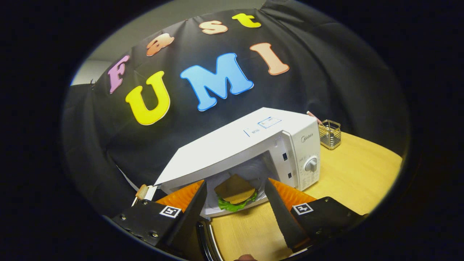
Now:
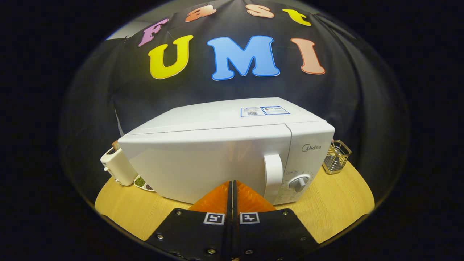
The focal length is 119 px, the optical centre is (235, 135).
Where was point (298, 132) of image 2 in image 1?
[294, 132]
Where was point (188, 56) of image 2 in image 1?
[168, 94]
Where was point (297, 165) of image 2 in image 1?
[303, 153]
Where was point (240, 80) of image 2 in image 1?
[223, 103]
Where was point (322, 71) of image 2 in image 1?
[286, 67]
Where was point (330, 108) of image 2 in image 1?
[307, 97]
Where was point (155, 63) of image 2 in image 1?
[137, 108]
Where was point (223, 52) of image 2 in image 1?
[198, 81]
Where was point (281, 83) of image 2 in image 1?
[258, 93]
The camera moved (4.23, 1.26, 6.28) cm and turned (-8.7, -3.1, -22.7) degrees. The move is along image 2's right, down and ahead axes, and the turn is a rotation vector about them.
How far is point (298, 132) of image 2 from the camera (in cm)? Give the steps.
Match in image 1: (294, 132)
Lens distortion: too large to triangulate
Depth: about 12.6 cm
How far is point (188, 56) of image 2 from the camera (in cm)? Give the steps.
Match in image 1: (168, 94)
Lens distortion: too large to triangulate
Depth: about 45.8 cm
